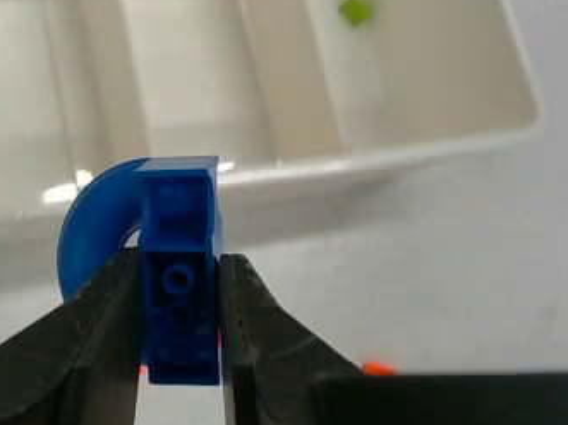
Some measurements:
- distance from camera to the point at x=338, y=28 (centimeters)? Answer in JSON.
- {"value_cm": 39.0}
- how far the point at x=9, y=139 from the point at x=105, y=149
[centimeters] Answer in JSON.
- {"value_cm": 4.5}
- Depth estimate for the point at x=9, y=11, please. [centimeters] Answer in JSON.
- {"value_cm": 31.5}
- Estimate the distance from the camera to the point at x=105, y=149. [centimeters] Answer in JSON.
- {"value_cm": 31.8}
